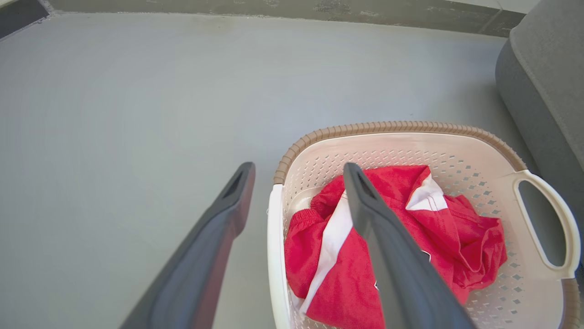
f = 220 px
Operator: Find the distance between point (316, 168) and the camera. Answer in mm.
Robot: 269 mm or so.
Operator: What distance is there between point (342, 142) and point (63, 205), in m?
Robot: Somewhere around 0.389 m.
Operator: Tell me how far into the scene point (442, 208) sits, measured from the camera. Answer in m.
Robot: About 0.227 m.
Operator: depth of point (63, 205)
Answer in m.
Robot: Approximately 0.298 m.
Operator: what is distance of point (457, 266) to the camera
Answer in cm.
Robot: Around 21.8 cm.
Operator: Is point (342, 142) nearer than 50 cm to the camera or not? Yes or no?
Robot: yes
